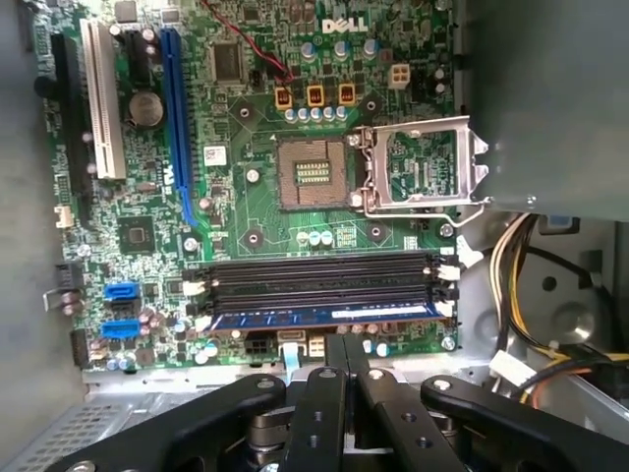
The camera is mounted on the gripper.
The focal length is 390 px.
- Is the ram located at (324, 317) nearer than 430 millimetres to the camera or not?
Options: Yes | No
- Yes
- Straight-line distance, the ram located at (324, 317) to point (135, 317)?
Options: 248 millimetres | 513 millimetres | 120 millimetres
- 120 millimetres
- Find the depth of point (270, 69).
Options: 416 millimetres | 224 millimetres
- 224 millimetres
- Tell me how far it is between point (555, 228) and point (270, 69).
Options: 422 millimetres | 203 millimetres | 879 millimetres
- 203 millimetres
- How far off is point (333, 157) from whoever took this picture?
Options: 231 millimetres | 484 millimetres
- 231 millimetres
- Checking: how far is point (116, 327) from my camera right now?
Options: 115 millimetres | 241 millimetres
- 241 millimetres
- delta depth point (135, 317) vs point (310, 402)?
Options: 144 millimetres | 207 millimetres
- 144 millimetres
